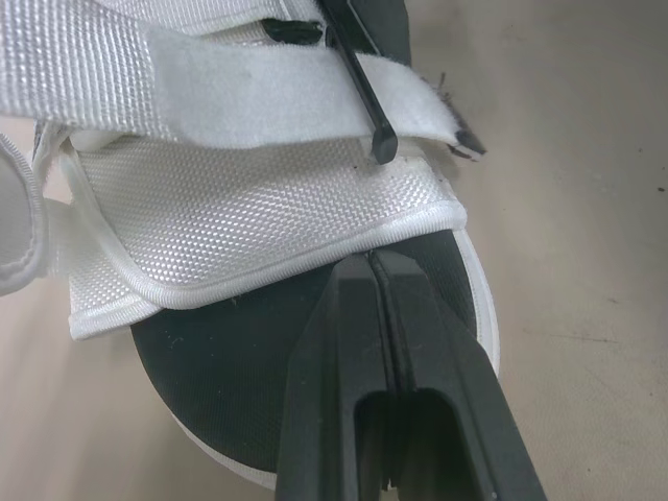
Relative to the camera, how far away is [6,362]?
0.168m

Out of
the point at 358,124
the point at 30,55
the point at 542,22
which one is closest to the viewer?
the point at 30,55

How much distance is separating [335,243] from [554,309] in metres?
0.060

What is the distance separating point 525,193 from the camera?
123 millimetres

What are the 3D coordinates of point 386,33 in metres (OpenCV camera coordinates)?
(0.013, -0.054, 0.105)

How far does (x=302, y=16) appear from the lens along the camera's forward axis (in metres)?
0.100

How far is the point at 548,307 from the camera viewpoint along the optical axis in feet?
0.346

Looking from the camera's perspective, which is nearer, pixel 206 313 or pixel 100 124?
pixel 100 124

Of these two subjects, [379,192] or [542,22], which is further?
[542,22]

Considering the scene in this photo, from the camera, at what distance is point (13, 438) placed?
14.4cm

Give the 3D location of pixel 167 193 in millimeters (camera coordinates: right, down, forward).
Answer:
(-40, -12, 96)

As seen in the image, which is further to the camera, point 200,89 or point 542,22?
point 542,22

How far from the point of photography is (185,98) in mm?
71

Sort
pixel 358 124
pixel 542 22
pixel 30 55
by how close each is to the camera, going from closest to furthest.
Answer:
pixel 30 55, pixel 358 124, pixel 542 22

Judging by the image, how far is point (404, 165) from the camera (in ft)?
0.306

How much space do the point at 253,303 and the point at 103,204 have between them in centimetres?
4.5

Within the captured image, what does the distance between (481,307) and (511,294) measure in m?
0.024

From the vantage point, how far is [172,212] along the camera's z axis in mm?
96

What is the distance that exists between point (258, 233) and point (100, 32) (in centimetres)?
4.7

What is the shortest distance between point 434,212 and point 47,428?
149 mm

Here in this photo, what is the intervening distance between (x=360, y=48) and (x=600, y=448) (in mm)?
106

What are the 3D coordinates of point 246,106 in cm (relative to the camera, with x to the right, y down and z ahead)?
(-1.7, -2.6, 7.7)

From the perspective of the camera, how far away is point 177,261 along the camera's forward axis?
96 millimetres
